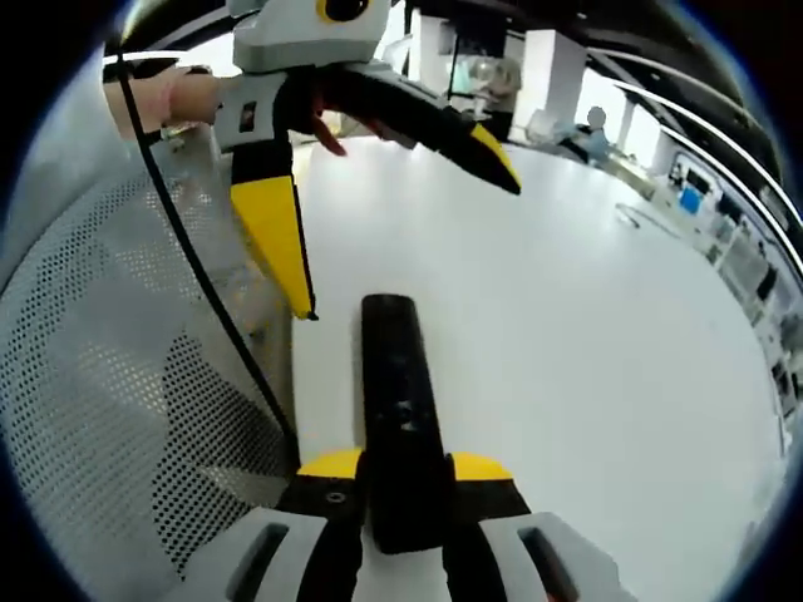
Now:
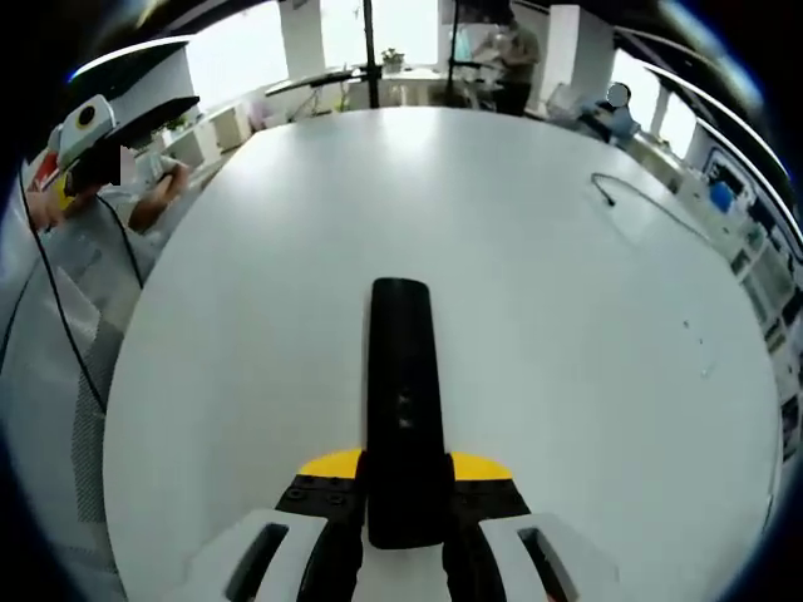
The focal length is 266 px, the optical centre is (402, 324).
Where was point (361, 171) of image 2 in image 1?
[492, 190]
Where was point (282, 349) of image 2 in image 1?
[561, 312]
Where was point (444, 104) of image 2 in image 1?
hidden
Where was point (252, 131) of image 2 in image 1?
hidden
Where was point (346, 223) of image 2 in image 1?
[526, 230]
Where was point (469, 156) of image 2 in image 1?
[547, 188]
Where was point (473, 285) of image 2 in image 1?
[615, 275]
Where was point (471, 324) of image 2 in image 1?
[627, 295]
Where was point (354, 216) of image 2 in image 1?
[526, 226]
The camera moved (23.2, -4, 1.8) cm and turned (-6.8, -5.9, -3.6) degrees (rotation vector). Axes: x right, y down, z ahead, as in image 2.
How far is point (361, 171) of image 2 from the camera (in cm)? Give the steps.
Match in image 1: (492, 190)
Lens distortion: too large to triangulate
Estimated depth ≈ 28.7 cm
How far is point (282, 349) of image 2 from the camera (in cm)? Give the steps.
Match in image 1: (561, 312)
Lens distortion: too large to triangulate
Estimated depth ≈ 16.0 cm
